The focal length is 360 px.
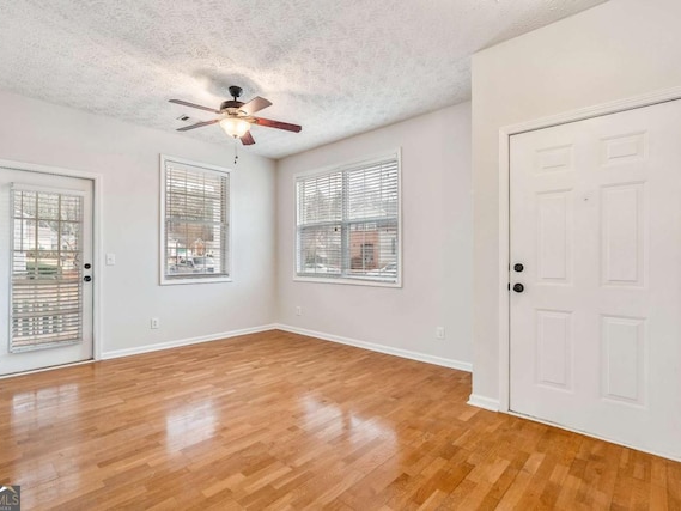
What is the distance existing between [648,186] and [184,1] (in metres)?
3.03

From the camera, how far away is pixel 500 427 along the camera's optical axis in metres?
2.49

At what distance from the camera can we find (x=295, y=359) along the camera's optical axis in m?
4.06

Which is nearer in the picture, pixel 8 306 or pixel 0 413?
pixel 0 413

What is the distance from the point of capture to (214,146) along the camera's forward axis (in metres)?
4.96

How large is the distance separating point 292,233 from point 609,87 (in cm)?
410

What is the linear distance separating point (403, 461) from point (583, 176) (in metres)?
2.13

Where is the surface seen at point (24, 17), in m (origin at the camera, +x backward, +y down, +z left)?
(-2.32, -1.58, 2.11)

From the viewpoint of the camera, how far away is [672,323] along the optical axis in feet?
7.08

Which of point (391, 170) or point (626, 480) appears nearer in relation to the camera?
point (626, 480)

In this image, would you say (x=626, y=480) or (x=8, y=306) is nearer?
(x=626, y=480)

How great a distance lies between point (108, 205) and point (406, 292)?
3.55 meters

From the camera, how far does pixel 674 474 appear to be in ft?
6.51

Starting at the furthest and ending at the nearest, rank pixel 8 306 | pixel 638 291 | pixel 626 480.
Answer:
pixel 8 306 > pixel 638 291 > pixel 626 480

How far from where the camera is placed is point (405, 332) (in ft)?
13.8

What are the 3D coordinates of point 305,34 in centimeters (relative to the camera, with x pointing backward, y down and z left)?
(-256, -157, 25)

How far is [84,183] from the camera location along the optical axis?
12.7ft

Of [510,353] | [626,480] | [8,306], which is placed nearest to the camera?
[626,480]

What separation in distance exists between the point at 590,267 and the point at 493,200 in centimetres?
78

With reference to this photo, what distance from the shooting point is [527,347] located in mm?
2659

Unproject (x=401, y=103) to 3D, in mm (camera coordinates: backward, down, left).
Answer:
(-3751, -1566, -623)

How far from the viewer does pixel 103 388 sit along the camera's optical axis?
309cm

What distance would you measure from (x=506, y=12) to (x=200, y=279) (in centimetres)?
430
